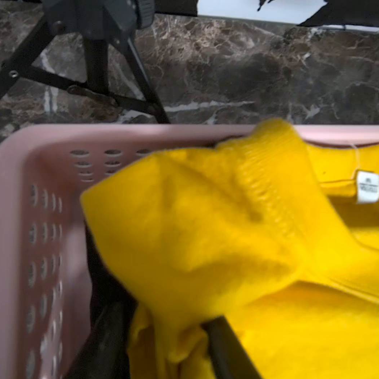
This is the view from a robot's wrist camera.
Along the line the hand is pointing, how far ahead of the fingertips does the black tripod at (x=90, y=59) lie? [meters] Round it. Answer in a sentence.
The remaining forward travel before the fingers are even with the black tripod at (x=90, y=59) is 0.10m.
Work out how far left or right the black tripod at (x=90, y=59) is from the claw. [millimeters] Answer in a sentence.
Measured sideways from the fingers, the position of the black tripod at (x=90, y=59) is 43mm left.
